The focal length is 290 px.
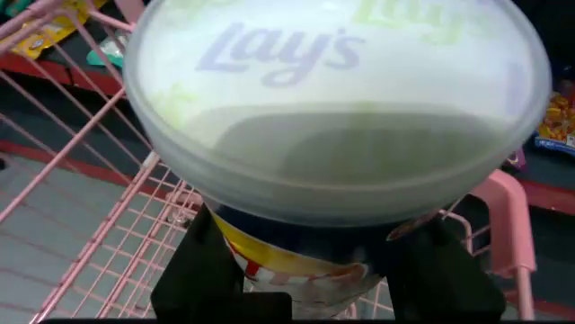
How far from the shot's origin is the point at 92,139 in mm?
991

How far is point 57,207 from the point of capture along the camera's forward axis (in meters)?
0.98

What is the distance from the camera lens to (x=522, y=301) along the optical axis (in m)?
0.19

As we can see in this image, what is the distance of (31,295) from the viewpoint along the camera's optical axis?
851 millimetres

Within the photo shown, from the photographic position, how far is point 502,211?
0.751 feet

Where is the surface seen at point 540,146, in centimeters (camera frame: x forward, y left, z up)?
(49.3, -43.0, 3.4)

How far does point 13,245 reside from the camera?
0.92 m

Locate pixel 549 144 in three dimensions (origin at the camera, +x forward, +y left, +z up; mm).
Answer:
(487, -440, 37)

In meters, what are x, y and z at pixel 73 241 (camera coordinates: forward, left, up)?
(0.922, 0.684, -0.240)

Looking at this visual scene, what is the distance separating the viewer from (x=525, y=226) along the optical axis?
0.706 feet

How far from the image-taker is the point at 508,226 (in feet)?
0.72

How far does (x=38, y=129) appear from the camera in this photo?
102.3 centimetres
